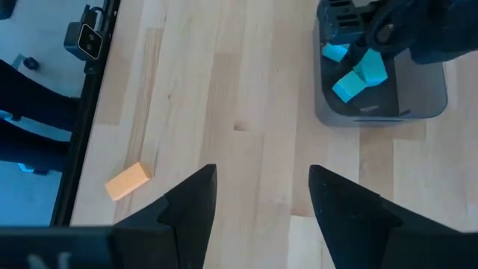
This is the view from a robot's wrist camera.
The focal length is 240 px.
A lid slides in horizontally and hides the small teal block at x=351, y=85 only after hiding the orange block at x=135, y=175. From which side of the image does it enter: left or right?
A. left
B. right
A. left
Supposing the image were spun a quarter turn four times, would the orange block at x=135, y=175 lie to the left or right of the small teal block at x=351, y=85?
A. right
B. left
B. left
